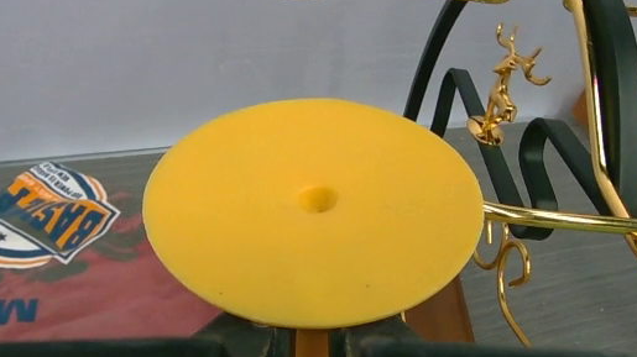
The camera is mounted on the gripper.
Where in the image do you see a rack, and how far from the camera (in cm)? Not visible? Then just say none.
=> [575, 224], 14.7 cm
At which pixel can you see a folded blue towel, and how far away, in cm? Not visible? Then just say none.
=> none
